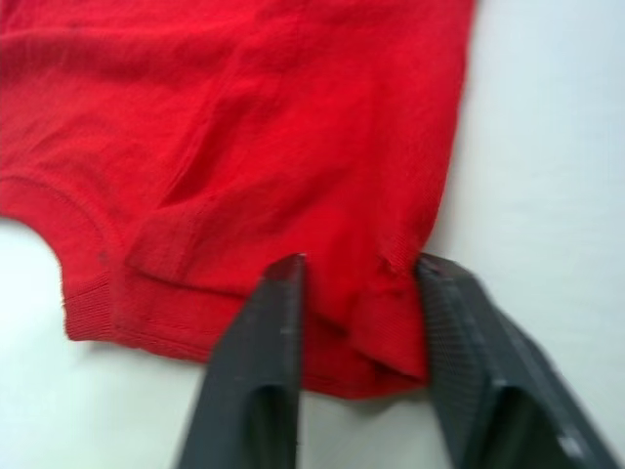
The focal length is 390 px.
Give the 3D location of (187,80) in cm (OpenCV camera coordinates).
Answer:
(-4.7, -5.7, 14.1)

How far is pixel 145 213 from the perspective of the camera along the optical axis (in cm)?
12.3

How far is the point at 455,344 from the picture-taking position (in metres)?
0.067

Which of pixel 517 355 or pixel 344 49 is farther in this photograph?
pixel 344 49

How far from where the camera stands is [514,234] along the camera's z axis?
0.303 feet

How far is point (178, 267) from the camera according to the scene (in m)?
0.107

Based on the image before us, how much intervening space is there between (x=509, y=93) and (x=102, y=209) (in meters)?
0.133

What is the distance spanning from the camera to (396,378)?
0.267 ft

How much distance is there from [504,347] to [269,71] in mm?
107

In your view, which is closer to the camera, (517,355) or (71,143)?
(517,355)

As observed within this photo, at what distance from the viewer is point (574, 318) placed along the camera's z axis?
0.083m

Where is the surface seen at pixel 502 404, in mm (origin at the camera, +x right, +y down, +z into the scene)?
(30, 27, 60)

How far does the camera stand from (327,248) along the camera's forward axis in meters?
0.096

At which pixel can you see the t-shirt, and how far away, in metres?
(245, 148), 0.121 metres

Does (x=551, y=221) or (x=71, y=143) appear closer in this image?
(x=551, y=221)

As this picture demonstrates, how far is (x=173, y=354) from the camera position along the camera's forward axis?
0.330 ft

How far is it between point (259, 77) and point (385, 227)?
72 millimetres

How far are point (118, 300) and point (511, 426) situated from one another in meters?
0.101
